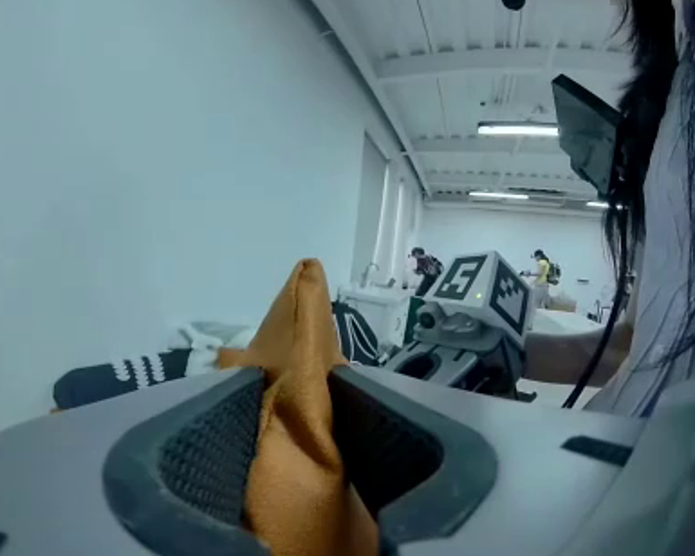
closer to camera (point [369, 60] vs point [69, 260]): point [69, 260]
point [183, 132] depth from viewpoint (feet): 3
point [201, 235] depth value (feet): 3
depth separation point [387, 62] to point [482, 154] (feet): 5
